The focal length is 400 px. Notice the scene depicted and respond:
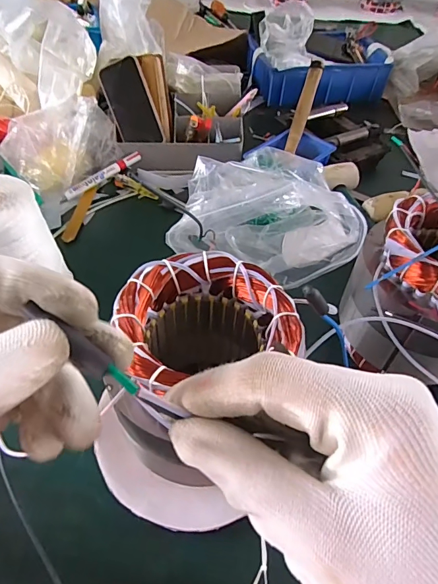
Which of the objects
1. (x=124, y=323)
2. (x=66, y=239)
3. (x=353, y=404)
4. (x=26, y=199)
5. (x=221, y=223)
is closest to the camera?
(x=353, y=404)

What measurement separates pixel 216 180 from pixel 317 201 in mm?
149

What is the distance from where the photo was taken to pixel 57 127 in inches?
25.25

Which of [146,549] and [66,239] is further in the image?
[66,239]

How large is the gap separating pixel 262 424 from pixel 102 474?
0.932ft

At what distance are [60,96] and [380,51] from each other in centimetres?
74.5

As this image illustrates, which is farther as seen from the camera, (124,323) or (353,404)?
(124,323)

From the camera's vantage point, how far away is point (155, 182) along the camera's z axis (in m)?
0.702

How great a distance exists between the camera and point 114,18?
2.215ft

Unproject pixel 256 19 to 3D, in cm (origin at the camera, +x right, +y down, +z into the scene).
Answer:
(8.7, -62.7, 92.5)

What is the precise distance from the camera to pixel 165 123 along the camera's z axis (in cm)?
69.7

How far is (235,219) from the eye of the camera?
0.555 metres

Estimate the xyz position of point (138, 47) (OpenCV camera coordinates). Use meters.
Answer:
(-0.139, -0.423, 0.696)

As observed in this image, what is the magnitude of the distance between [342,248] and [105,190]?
1.368 ft

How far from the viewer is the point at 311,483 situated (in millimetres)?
132

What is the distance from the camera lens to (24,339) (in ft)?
0.426

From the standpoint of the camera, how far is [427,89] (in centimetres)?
103.9

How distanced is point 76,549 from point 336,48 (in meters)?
1.114

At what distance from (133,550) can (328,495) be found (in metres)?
0.294

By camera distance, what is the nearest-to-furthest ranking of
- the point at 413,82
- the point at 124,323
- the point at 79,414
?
1. the point at 79,414
2. the point at 124,323
3. the point at 413,82

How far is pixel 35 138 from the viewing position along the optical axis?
60.9 cm

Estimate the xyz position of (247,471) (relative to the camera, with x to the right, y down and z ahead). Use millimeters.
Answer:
(9, 60, 135)

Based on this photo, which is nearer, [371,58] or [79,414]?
[79,414]
